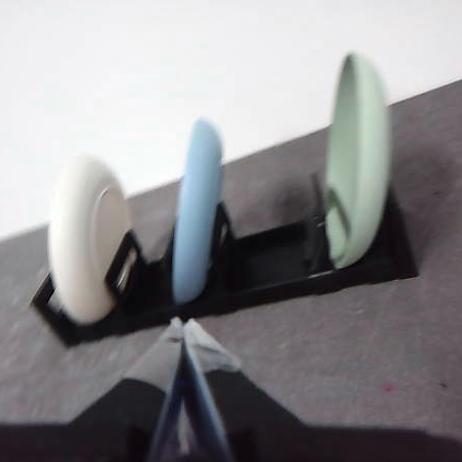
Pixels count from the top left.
Depth of the blue plate at pixel [202, 180] from the viewer? Answer in a sentence.

That's 40.1 centimetres.

Looking at the image, how far left or right of the fingertips is the blue plate at pixel [202, 180]? Tell me briefly.

1.6 centimetres to the right, approximately.

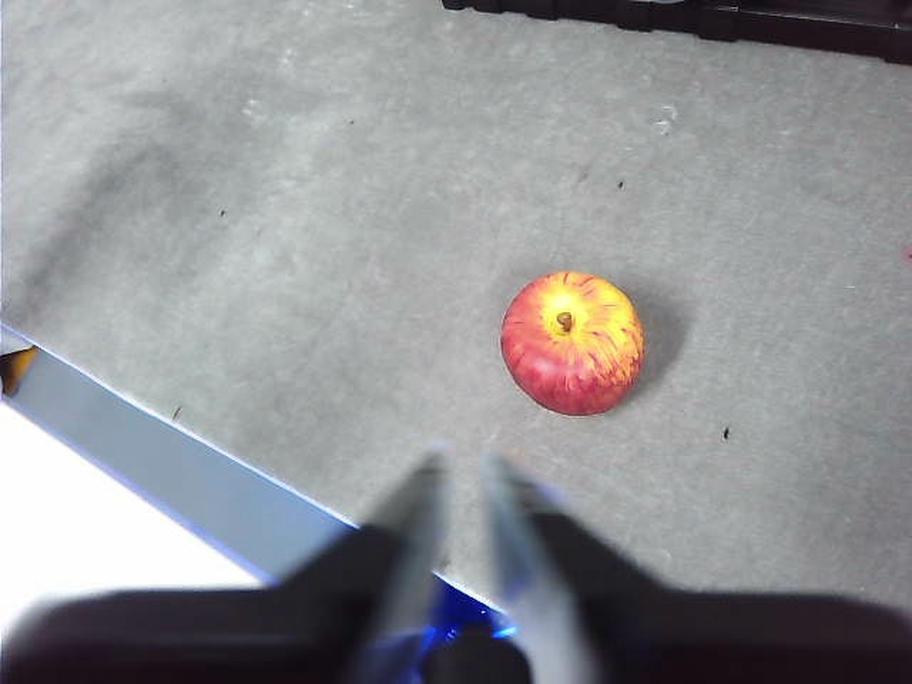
Depth of the apple at pixel [572, 334] from the viewer? Answer in a sentence.

That's 30.7 centimetres.

Looking at the image, how far left or right of the fingertips is the apple at pixel [572, 334]? Tell me briefly.

5.1 centimetres to the right, approximately.

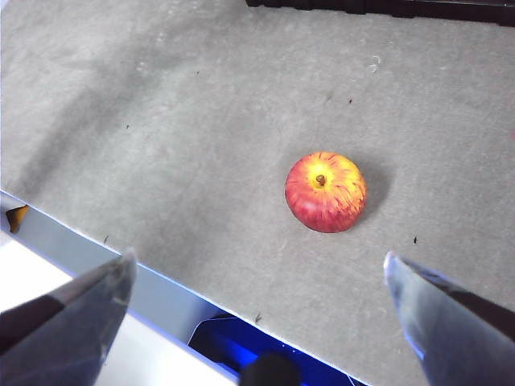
Depth of the apple at pixel [326, 186] from the viewer? Answer in a sentence.

That's 30.7 centimetres.

Looking at the image, how far left or right of the fingertips is the apple at pixel [326, 186]? Tell me briefly.

5.3 centimetres to the right, approximately.

